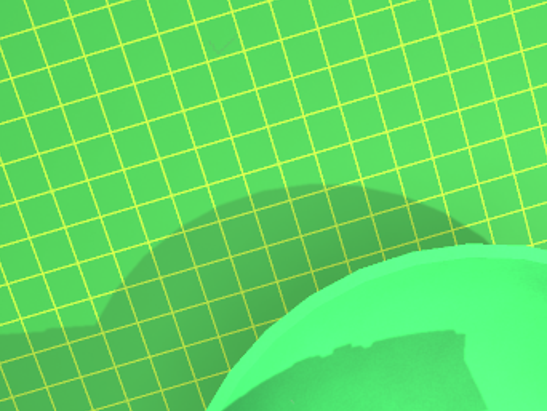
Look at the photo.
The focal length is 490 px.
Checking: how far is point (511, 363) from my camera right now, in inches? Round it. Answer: Somewhere near 5 in.
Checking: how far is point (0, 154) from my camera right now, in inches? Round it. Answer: Somewhere near 6 in.
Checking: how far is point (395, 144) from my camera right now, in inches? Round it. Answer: Somewhere near 6 in.
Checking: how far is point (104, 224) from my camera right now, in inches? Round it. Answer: Somewhere near 6 in.
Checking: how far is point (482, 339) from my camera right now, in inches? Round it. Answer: Somewhere near 5 in.
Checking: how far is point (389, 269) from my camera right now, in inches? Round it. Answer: Somewhere near 4 in.
